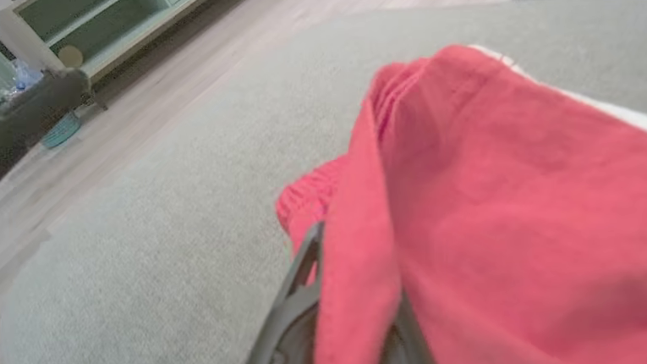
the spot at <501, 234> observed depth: 13 cm
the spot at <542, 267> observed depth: 12 cm
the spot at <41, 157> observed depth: 186 cm
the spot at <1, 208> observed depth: 162 cm
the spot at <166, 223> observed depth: 31 cm
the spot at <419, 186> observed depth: 14 cm
